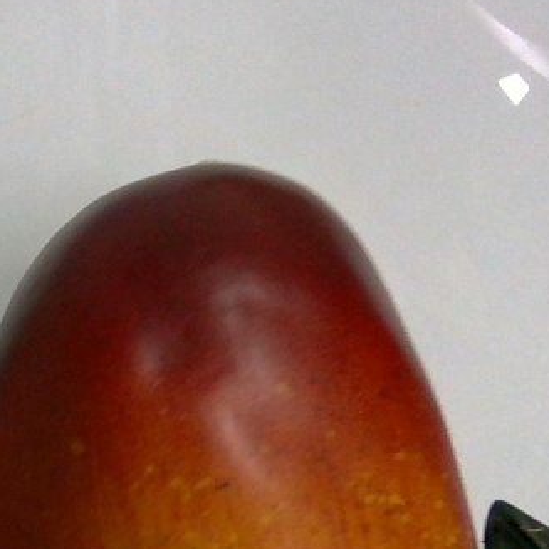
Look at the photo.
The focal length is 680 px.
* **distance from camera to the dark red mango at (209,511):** 64 mm
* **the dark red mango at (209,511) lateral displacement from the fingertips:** 6 mm left
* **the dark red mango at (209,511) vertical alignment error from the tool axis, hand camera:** 26 mm up
